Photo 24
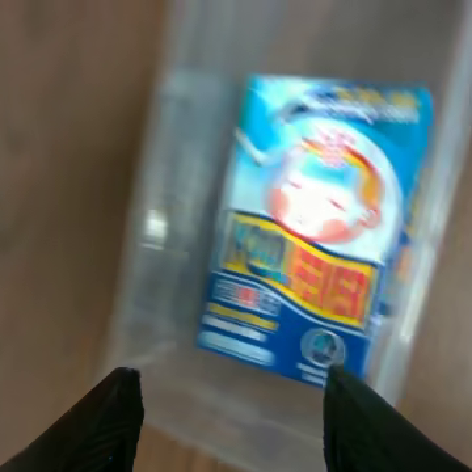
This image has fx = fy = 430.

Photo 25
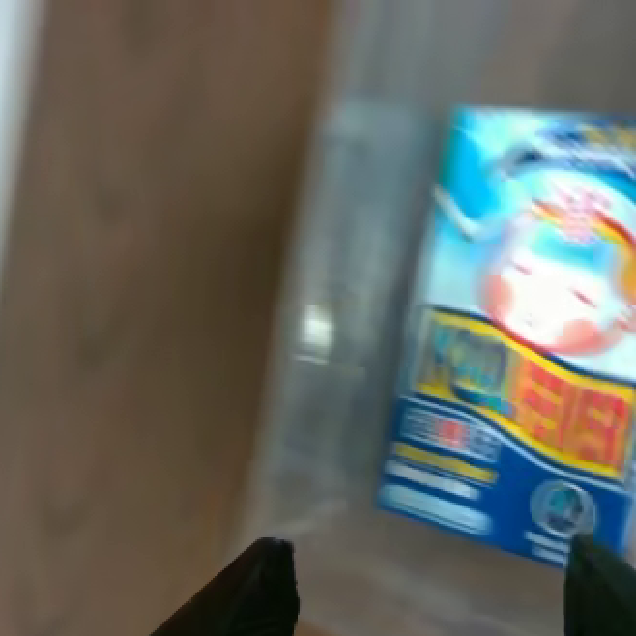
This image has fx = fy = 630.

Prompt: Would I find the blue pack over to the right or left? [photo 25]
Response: right

